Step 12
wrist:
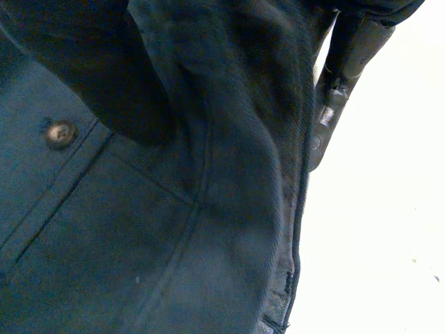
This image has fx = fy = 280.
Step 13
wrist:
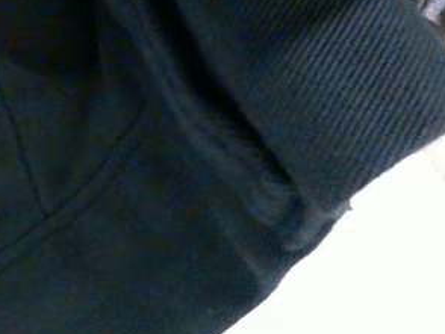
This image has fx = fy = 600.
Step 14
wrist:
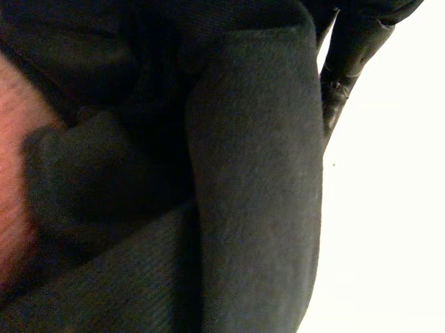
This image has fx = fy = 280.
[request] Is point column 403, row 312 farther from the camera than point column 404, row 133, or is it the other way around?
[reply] Point column 404, row 133 is further away.
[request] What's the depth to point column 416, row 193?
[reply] That's 0.468 metres.
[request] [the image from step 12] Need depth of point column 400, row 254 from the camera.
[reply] Around 0.506 metres.
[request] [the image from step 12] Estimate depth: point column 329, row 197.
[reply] The depth is 0.622 metres.
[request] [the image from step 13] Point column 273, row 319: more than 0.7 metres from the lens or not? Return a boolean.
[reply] False
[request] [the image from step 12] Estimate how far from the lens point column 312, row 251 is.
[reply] It's roughly 0.563 metres from the lens.
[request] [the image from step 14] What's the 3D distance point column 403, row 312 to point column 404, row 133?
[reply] The distance is about 0.302 metres.
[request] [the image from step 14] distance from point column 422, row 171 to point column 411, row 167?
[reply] It's about 0.020 metres.
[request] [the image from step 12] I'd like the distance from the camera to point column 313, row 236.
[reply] I'd estimate 0.616 metres.
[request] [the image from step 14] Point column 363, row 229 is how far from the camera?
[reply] The depth is 0.453 metres.
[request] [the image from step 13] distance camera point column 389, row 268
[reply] Close to 0.478 metres.
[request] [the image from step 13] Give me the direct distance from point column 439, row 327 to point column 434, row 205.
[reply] They're about 0.172 metres apart.
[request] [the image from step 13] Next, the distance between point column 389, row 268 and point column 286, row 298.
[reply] About 0.146 metres apart.
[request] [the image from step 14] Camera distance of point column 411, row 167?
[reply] Close to 0.479 metres.
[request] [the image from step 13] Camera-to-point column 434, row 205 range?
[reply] Close to 0.630 metres.
